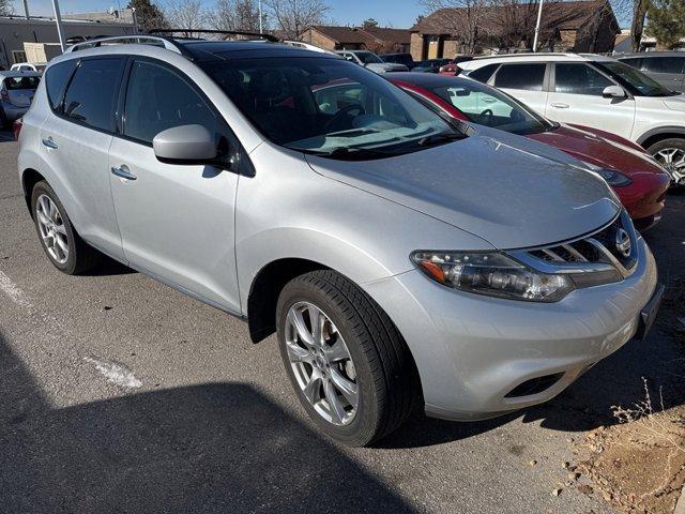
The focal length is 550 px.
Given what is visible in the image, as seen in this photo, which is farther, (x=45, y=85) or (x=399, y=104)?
(x=45, y=85)

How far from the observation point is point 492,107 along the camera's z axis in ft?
18.5

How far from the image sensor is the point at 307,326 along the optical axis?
2.59 meters

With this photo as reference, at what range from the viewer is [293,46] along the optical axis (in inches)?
150

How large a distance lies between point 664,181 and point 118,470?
4.47 metres

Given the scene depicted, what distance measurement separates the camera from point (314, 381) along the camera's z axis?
2.62m

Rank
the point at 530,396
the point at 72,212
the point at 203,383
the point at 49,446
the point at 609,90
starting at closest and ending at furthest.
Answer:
1. the point at 530,396
2. the point at 49,446
3. the point at 203,383
4. the point at 72,212
5. the point at 609,90

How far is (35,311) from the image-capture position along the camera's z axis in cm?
391

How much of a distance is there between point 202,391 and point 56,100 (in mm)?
2605

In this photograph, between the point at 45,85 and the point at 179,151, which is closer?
the point at 179,151

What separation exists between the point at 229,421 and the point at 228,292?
0.65 meters

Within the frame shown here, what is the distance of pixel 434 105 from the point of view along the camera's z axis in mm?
4645

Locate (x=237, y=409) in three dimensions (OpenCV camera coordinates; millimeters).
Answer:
(-548, 793, 2834)

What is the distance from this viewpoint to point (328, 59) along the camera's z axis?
143 inches

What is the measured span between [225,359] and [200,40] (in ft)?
6.76

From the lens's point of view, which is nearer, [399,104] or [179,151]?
[179,151]

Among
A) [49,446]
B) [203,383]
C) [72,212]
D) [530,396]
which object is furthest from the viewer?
[72,212]

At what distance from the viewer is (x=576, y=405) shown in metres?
2.82

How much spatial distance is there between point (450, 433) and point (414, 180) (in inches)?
48.7

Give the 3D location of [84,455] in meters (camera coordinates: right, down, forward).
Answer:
(-1.19, 0.92, 2.52)

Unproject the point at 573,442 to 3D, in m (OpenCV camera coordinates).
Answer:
(1.08, 0.87, 2.56)

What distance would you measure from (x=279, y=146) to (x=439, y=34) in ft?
154

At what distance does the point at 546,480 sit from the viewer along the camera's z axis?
2.35m
